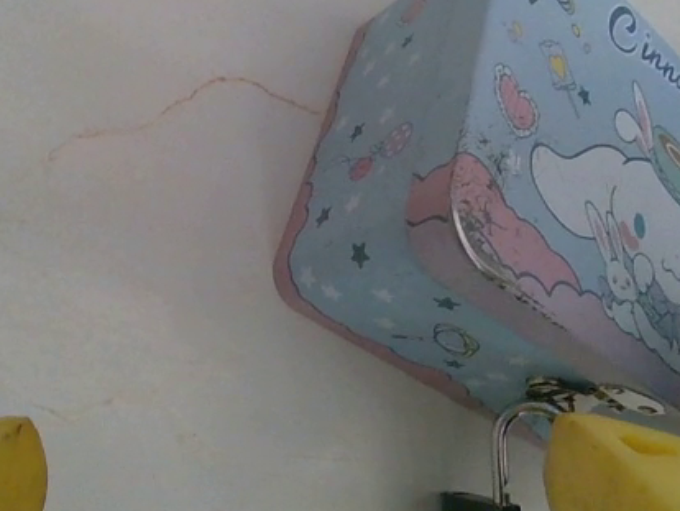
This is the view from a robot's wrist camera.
depth at the spot at pixel (600, 395): 0.19 metres
range to the spot at pixel (541, 56): 0.18 metres
depth reading for the spot at pixel (161, 344): 0.17 metres
real distance the spot at pixel (541, 56) to the spot at pixel (137, 163): 0.12 metres
the spot at pixel (541, 168) → the spot at pixel (161, 344) length: 0.11 metres
the spot at pixel (541, 168) camera depth: 0.17 metres
the spot at pixel (137, 163) depth value: 0.18 metres
depth reading for the spot at pixel (148, 184): 0.18 metres
